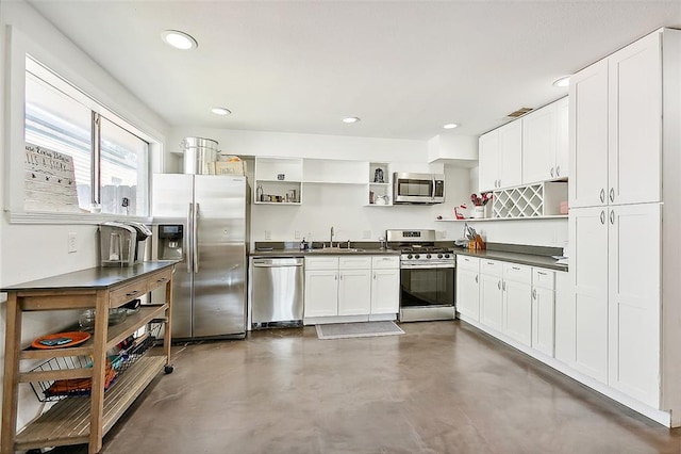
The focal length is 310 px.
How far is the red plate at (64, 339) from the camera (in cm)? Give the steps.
Edges: (31, 343), (90, 337)
True size ≈ 33.2 cm
Size in pixels = sqrt((90 - 31)^2 + (343 - 337)^2) = 59 px
Depth = focal length * true size / size in pixels = 310 * 33.2 / 59 = 174.4 cm
